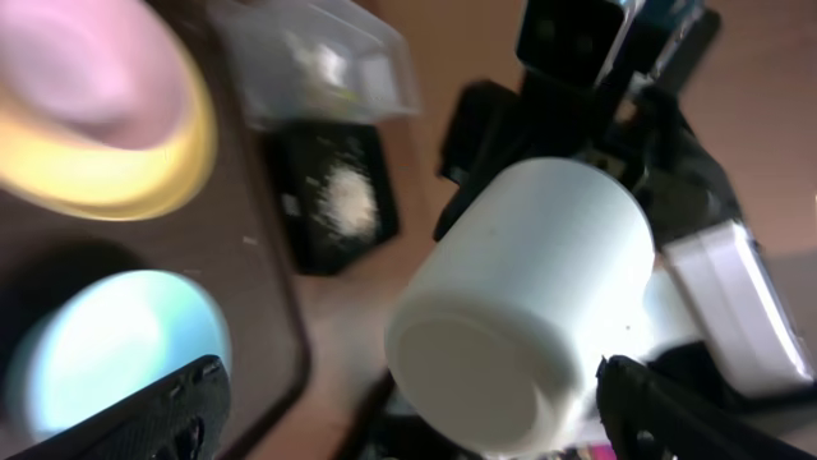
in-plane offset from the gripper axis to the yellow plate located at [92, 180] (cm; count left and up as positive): 22.2, -2.2
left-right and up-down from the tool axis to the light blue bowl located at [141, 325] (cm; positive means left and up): 19.2, -11.7
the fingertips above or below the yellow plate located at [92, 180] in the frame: below
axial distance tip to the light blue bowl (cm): 16.2
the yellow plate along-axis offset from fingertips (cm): 20.1
